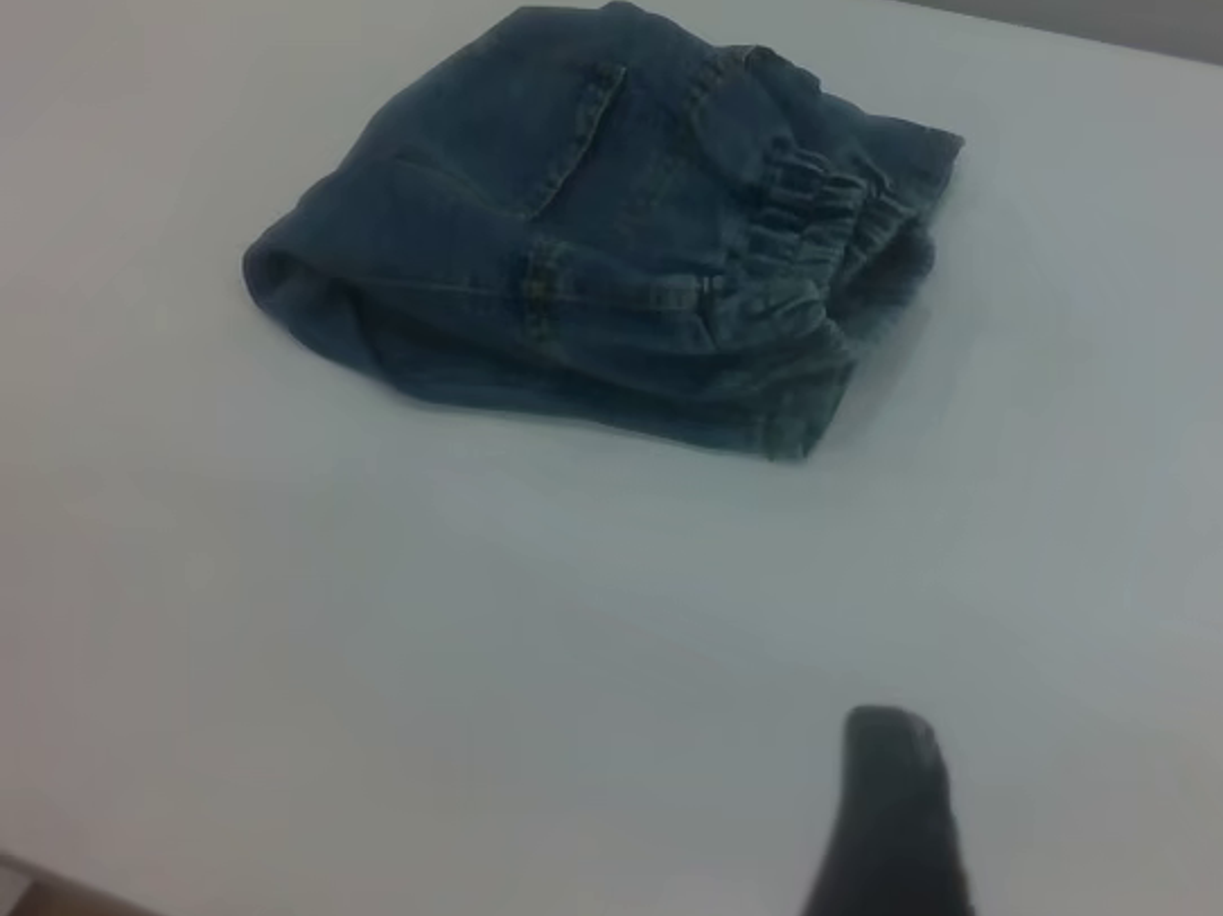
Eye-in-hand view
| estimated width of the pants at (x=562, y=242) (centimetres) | 25.3 |
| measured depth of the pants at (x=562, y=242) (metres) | 0.561 |
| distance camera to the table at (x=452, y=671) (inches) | 19.8 |
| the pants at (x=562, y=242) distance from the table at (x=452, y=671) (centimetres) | 17.8 |
